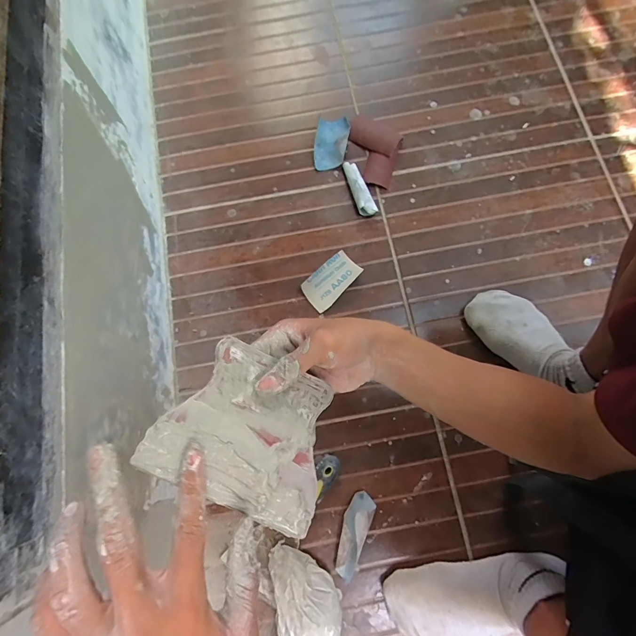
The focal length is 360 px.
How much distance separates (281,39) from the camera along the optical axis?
731 mm

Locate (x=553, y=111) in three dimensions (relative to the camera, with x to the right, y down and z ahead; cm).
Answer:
(42.6, -37.4, 65.5)

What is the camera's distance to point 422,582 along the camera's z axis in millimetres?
466

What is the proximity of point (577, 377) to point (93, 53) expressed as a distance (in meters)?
0.787

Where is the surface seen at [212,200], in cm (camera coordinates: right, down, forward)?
(-18.7, -20.8, 64.3)

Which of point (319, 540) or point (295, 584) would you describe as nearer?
point (295, 584)

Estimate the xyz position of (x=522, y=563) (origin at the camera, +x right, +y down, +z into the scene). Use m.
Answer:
(0.250, 0.300, 0.442)

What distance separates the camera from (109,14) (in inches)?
23.23

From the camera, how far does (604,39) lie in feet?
2.204

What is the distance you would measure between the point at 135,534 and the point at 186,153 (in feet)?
2.146

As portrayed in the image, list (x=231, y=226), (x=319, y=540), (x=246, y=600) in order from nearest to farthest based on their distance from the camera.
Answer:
(x=246, y=600), (x=319, y=540), (x=231, y=226)

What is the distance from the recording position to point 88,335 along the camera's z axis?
0.387 m

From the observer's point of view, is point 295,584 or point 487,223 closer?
point 295,584

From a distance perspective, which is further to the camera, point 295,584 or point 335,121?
point 335,121

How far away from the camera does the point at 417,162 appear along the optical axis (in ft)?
2.148

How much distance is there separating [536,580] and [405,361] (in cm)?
32.7

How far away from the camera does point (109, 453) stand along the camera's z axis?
194 mm

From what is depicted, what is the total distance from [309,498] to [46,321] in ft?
0.928

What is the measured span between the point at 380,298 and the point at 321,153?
293mm

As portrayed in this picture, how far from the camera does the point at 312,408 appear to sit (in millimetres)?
285

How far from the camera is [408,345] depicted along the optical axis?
0.318 meters

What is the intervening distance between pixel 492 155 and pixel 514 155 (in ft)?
0.122

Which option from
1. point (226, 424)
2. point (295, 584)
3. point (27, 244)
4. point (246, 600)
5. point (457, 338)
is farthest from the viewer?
point (457, 338)
